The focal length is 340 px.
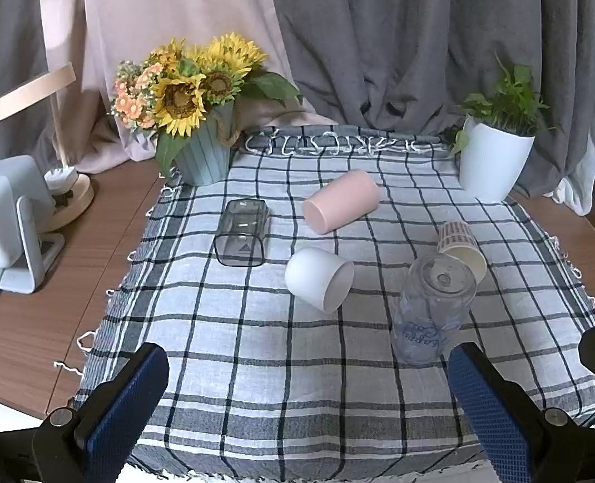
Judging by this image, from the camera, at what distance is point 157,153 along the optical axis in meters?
0.527

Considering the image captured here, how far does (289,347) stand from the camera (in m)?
0.374

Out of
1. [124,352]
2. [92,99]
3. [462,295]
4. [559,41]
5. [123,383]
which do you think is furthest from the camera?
[92,99]

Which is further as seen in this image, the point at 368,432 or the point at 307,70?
the point at 307,70

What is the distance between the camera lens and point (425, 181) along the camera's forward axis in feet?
2.094

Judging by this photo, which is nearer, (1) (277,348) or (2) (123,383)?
(2) (123,383)

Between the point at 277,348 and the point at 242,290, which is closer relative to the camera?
the point at 277,348

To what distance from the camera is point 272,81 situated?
1.931 ft

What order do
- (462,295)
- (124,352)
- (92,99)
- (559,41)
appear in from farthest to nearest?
(92,99) → (559,41) → (124,352) → (462,295)

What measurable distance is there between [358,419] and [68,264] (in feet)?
1.639

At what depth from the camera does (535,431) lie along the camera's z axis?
5.8 centimetres

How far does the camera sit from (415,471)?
0.959 feet

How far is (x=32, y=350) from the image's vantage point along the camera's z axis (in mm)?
352

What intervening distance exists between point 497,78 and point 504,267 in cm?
40.8

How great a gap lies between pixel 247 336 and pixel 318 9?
0.559 meters

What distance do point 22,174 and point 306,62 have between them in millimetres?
587

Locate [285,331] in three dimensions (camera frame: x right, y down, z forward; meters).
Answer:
(-0.014, 0.105, 0.390)

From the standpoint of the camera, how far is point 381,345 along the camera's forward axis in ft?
1.220

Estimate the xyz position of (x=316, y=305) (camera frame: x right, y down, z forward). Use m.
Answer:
(0.022, 0.073, 0.384)

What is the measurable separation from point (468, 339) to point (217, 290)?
32.6 cm

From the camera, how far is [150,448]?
0.281m

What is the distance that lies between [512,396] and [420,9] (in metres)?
0.645

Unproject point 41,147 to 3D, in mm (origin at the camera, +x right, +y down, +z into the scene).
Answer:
(-677, -251, 694)
